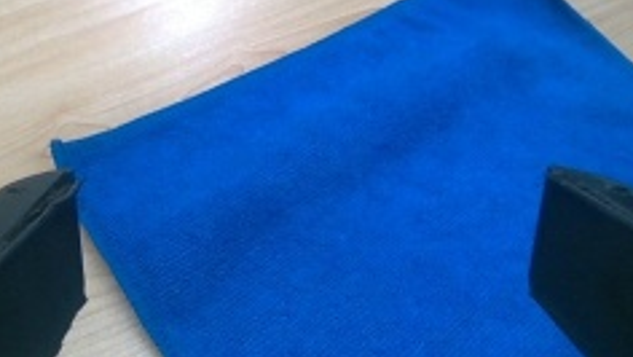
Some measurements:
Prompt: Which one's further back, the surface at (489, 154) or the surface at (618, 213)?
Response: The surface at (489, 154), by depth.

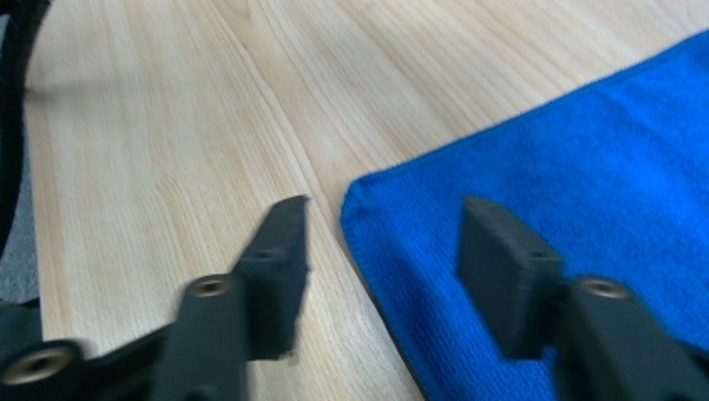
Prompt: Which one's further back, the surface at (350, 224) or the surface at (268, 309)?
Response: The surface at (350, 224), by depth.

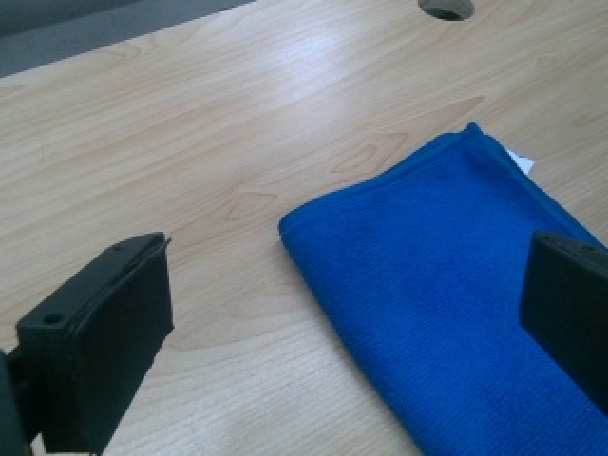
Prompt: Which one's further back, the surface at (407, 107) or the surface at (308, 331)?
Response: The surface at (407, 107), by depth.

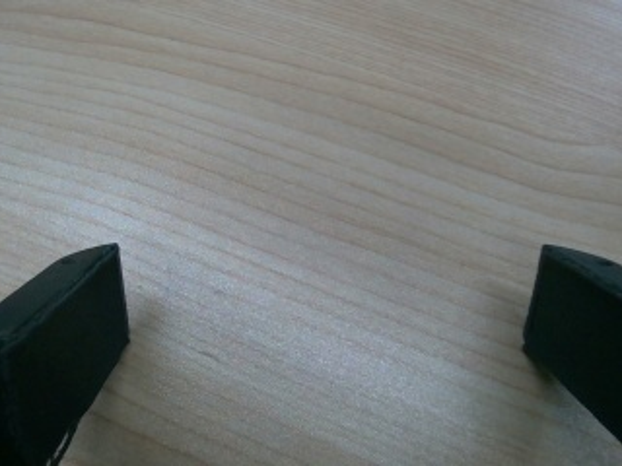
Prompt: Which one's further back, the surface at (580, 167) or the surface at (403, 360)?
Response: The surface at (580, 167), by depth.

